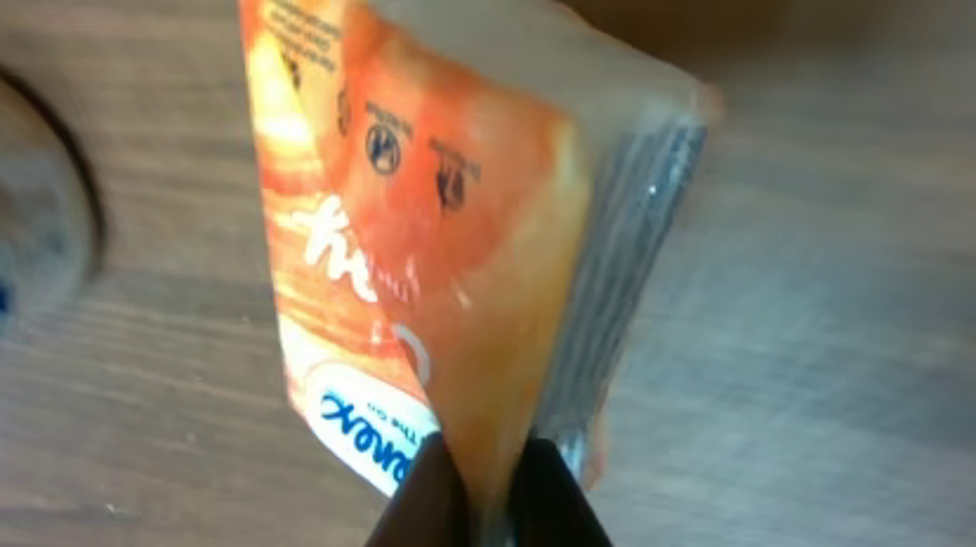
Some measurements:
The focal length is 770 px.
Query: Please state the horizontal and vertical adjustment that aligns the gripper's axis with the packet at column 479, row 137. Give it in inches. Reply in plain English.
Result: Roughly 0.1 inches left and 1.8 inches up.
